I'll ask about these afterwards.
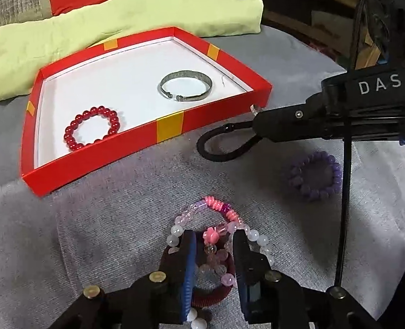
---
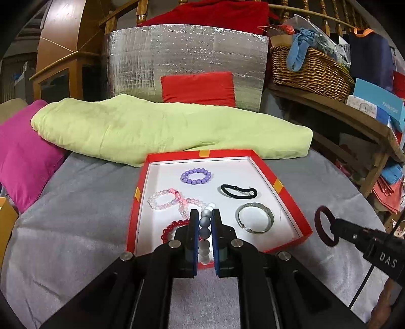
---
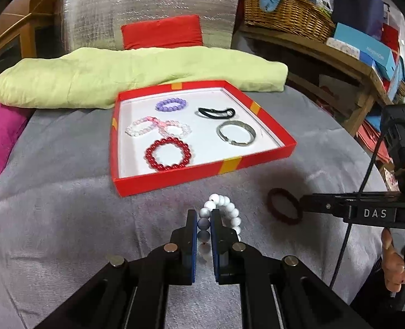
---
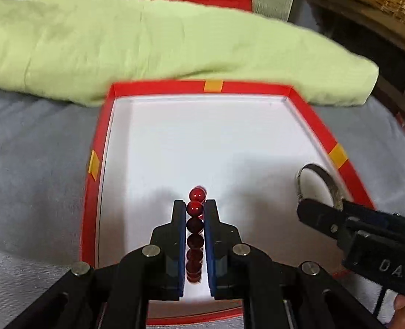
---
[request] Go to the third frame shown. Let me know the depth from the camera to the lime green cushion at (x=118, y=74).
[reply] 30.9 cm
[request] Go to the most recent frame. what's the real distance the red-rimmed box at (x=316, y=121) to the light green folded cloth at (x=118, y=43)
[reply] 27.9 cm
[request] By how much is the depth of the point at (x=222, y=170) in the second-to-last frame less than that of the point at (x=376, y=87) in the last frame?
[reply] 42.9 cm
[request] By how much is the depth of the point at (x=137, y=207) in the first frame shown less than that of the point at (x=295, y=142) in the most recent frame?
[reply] 11.6 cm
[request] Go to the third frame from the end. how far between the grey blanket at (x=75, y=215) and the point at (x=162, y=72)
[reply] 84.9 cm
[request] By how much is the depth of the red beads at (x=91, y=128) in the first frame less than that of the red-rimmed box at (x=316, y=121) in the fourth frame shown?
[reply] 7.3 cm
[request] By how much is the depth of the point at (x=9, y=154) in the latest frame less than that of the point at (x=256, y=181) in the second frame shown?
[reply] 13.4 cm
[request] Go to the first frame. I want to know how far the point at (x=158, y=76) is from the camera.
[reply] 26.6 cm
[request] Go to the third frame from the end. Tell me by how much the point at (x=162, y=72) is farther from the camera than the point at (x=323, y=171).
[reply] 34.5 cm
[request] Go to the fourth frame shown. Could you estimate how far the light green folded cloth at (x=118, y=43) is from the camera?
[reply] 24.6 cm
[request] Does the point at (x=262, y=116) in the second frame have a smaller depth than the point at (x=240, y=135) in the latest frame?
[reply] nope
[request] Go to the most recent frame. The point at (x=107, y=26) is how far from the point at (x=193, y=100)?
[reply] 16.4 cm
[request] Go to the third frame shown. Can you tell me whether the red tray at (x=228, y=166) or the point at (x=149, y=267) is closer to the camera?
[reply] the point at (x=149, y=267)
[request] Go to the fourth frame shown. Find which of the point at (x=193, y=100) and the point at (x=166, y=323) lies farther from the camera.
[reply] the point at (x=193, y=100)
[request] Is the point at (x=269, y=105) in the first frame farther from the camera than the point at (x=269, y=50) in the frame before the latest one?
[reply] nope
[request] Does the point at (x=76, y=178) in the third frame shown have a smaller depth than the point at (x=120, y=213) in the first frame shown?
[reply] nope
